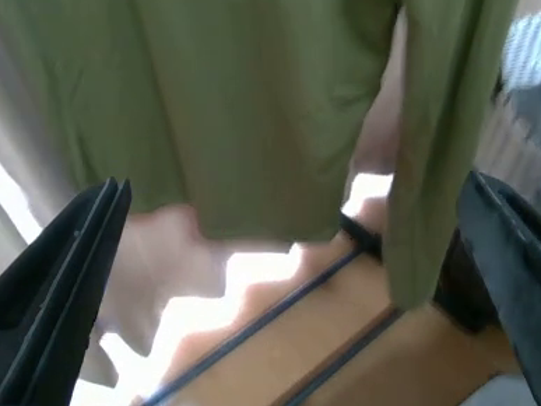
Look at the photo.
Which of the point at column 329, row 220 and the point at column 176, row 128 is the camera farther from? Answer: The point at column 329, row 220
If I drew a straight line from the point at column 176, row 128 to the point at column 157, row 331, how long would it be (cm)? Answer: 54.7 centimeters
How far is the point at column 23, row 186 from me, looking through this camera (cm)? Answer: 52.6 centimeters
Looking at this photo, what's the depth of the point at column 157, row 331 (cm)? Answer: 89.1 centimeters
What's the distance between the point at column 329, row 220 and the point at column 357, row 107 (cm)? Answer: 16.2 centimeters
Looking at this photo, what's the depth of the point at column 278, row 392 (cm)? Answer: 82.6 centimeters
